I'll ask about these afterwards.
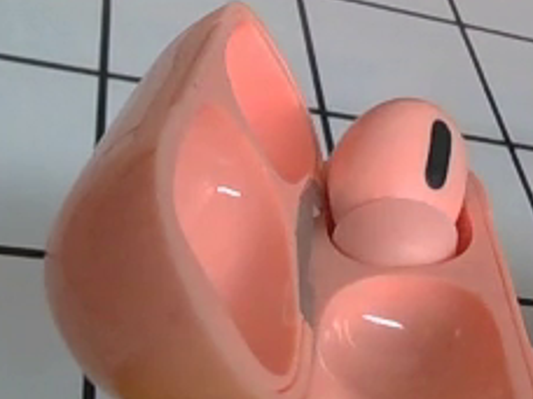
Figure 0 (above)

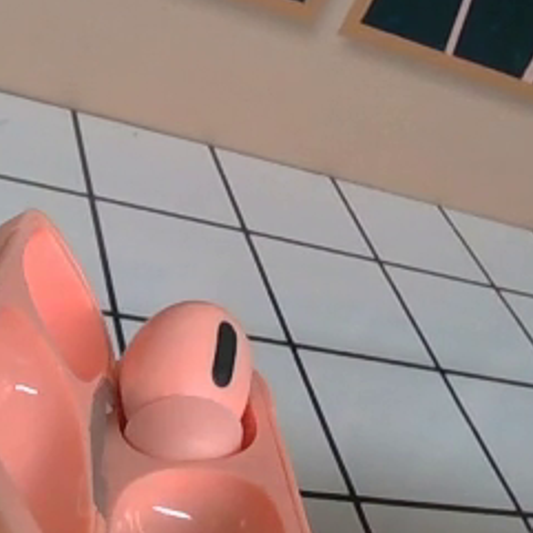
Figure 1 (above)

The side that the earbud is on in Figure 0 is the right.
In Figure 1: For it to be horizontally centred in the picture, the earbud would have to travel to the right.
